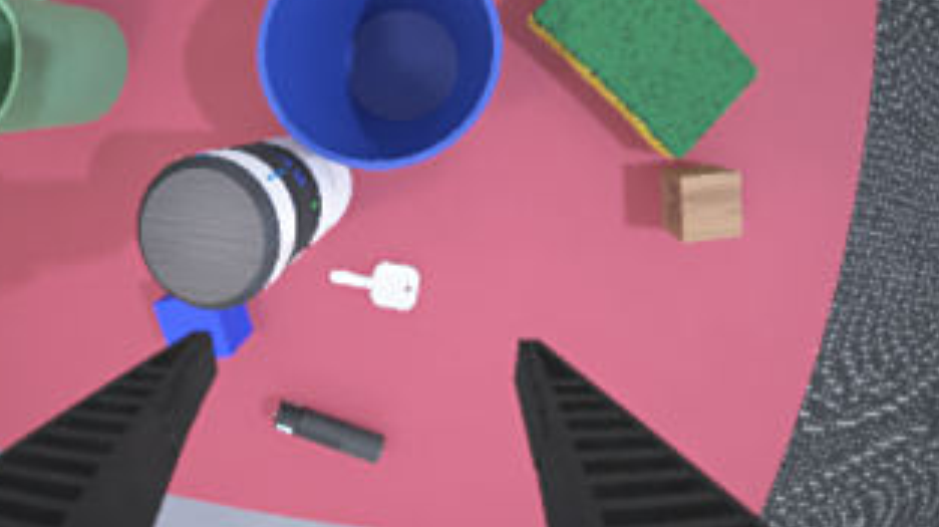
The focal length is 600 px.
(1) Which way and how far, on each of its three axes, should the hand travel to reach the mug at (x=49, y=58)?
(A) 16cm left, 6cm down, 15cm forward
(B) 16cm right, 6cm up, 15cm forward
(C) 16cm right, 6cm down, 15cm forward
(D) 16cm left, 6cm up, 15cm forward
Solution: D
(2) Relative to the gripper, how far over to the left or right is the block at (x=699, y=203)?
(A) 15cm left
(B) 15cm right
Solution: B
(3) Please say distance from gripper finger tip until the cup at (x=380, y=49).
(A) 6cm
(B) 3cm
(C) 11cm
(D) 21cm
Solution: D
(4) Estimate how much forward motion is left before the fingertips draw even with the block at (x=699, y=203).
(A) 114cm
(B) 16cm
(C) 30cm
(D) 59cm
Solution: B
(5) In which direction and by how much should the end effector translate sideways to align with the battery at (x=329, y=432)?
(A) 4cm right
(B) 4cm left
Solution: B
(6) Calculate the end-effector-frame translation, excluding approach, that aligns the gripper with the sponge at (x=645, y=43).
(A) 12cm right, 6cm down
(B) 12cm left, 6cm up
(C) 12cm left, 6cm down
(D) 12cm right, 6cm up
Solution: D
